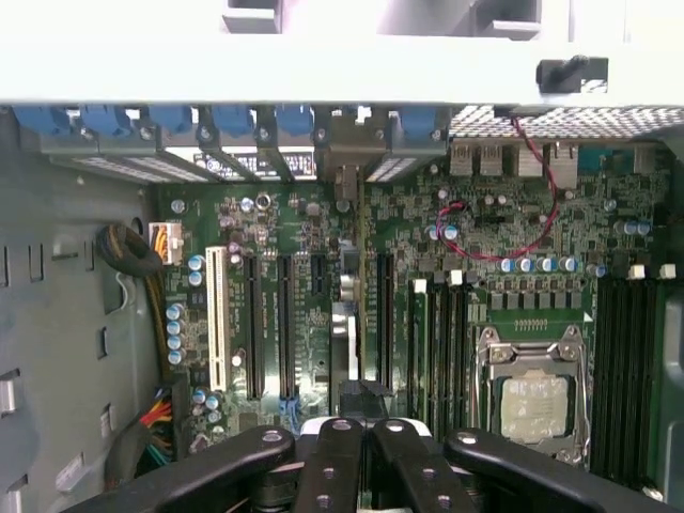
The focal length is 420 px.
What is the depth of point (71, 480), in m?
0.174
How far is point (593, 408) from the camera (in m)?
0.275
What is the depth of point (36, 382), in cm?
15.5
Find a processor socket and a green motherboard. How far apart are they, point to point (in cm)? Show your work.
Processor socket: at (534, 402), depth ≈ 26.8 cm
Green motherboard: at (321, 267), depth ≈ 25.7 cm
Gap in the image plane ≈ 16.2 cm
Depth gap = 26.8 - 25.7 = 1.1 cm
Straight-line distance = sqrt(gap in the image plane^2 + depth gap^2) = sqrt(16.2^2 + 1.1^2) = 16.2 cm
